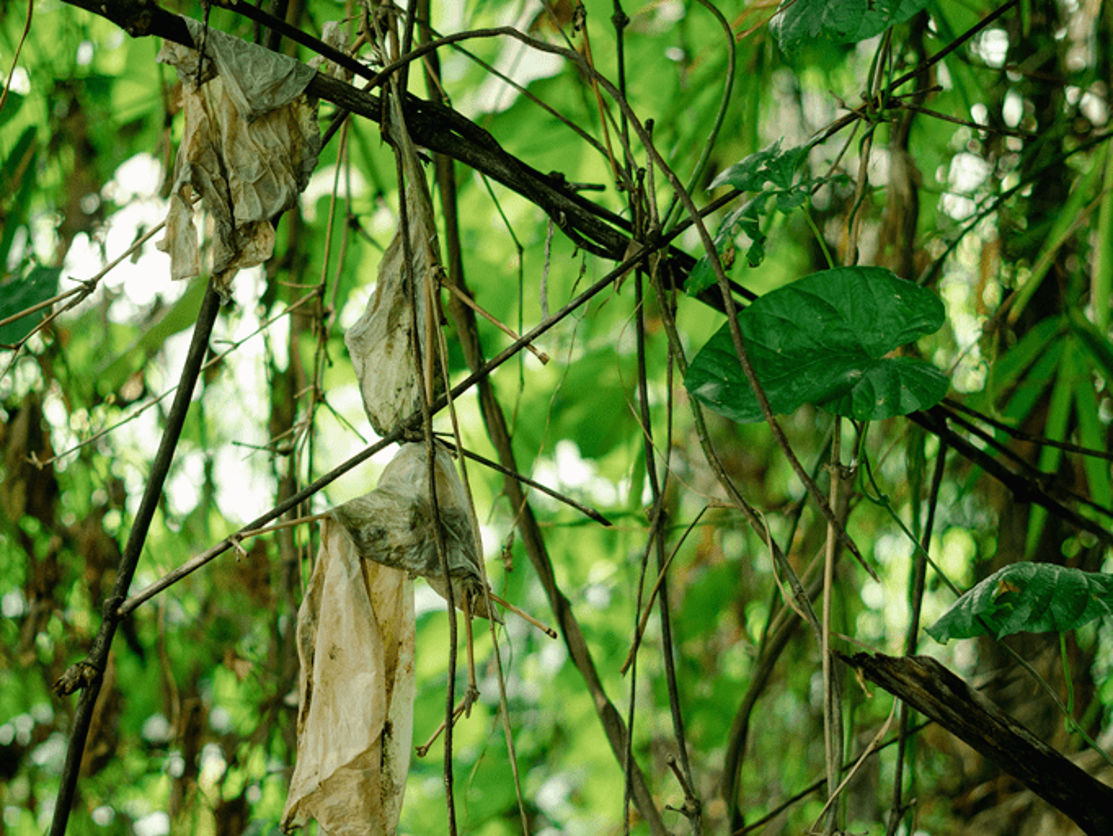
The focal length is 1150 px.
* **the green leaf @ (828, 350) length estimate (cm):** 15
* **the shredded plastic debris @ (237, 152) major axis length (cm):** 14
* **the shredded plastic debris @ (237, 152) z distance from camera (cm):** 64
